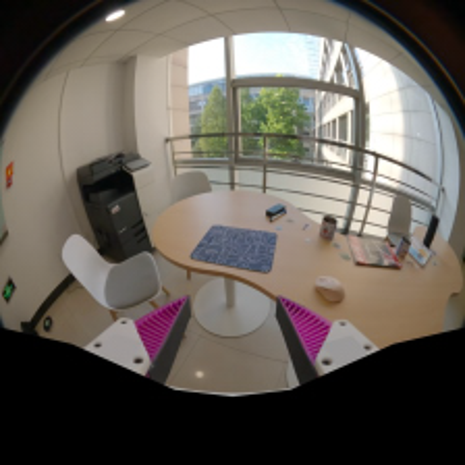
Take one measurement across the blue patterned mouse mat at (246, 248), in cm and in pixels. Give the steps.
True size: about 30.4 cm
Opposite edges: (200, 241), (273, 253)
Size in the image = sqrt((273 - 200)^2 + (253 - 241)^2) = 74 px
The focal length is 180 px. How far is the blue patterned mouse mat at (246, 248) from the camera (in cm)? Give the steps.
Distance = focal length * true size / size in the image = 180 * 30.4 / 74 = 73.9 cm
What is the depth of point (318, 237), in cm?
75.2
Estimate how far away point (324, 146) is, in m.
1.660
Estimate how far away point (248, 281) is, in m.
0.572
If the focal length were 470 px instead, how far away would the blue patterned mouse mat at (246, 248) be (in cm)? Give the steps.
Distance = focal length * true size / size in the image = 470 * 30.4 / 74 = 193.1 cm
